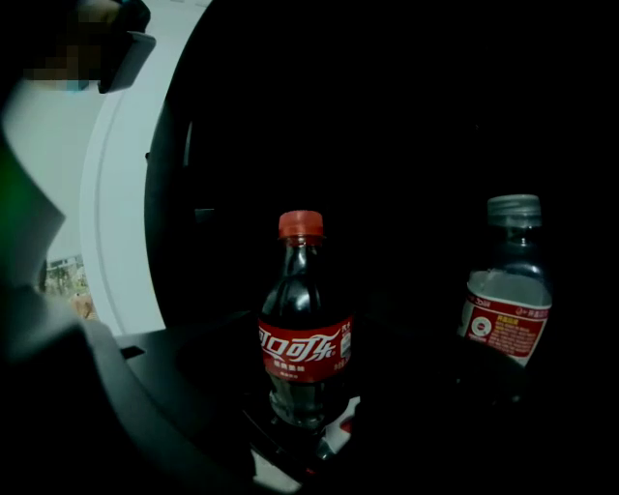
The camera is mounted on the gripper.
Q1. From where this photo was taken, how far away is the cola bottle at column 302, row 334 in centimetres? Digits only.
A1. 6.2

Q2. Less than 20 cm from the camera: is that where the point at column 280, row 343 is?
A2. Yes.

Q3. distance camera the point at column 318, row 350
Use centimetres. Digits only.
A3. 6.3

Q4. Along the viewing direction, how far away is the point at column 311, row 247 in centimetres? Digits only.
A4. 8.5

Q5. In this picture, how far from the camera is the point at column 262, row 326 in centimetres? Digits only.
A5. 7.0

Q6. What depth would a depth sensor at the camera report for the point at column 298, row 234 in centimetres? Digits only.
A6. 8.3

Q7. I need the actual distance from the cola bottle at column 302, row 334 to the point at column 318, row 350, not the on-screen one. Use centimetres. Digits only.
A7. 1.3

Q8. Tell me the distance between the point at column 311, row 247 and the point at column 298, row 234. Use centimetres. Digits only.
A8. 1.1

